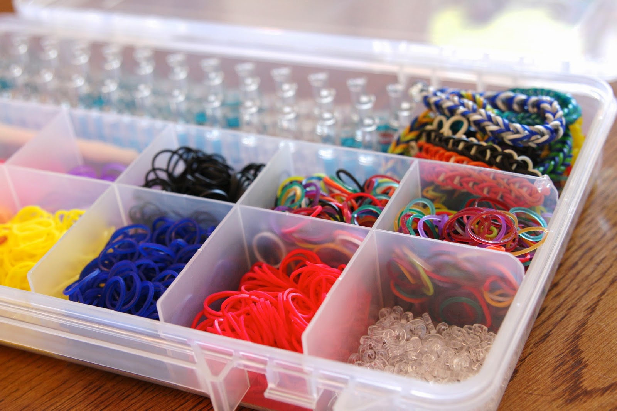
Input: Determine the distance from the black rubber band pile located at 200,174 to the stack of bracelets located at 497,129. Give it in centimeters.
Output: Somewhere around 10.2 cm.
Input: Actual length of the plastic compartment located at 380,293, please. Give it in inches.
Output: Probably 2.4 in.
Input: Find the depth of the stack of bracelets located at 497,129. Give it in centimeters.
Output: The stack of bracelets located at 497,129 sits about 33.7 cm away.
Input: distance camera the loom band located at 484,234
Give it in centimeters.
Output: About 30.7 cm from the camera.
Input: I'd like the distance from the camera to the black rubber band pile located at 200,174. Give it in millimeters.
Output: Its depth is about 352 mm.
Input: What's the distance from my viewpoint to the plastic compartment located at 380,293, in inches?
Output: Its depth is about 12.2 in.
